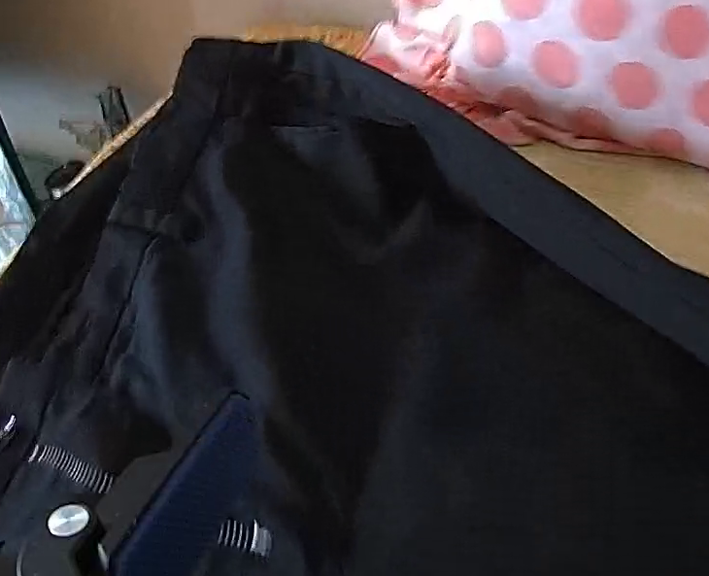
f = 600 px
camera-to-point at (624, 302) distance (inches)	9
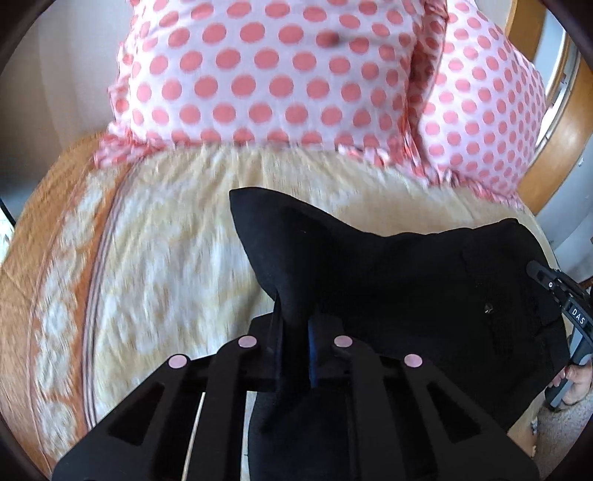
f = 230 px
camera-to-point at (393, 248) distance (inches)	7
